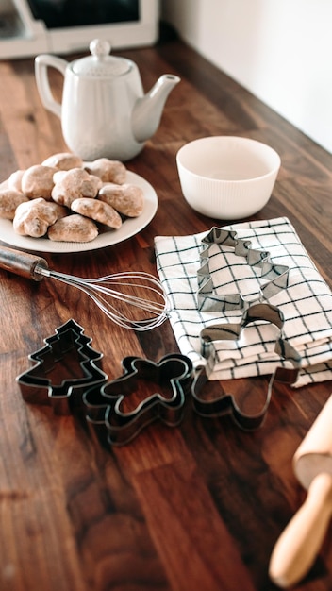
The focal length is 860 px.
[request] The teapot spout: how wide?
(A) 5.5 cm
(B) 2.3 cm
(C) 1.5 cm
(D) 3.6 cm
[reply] D
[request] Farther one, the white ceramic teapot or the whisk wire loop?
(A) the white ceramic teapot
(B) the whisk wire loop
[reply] A
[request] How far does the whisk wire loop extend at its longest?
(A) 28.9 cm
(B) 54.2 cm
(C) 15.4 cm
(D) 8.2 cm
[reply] C
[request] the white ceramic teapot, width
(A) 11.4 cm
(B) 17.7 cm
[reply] B
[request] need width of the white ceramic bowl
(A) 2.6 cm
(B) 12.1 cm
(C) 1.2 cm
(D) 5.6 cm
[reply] B
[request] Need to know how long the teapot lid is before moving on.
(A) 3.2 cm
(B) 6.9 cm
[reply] B
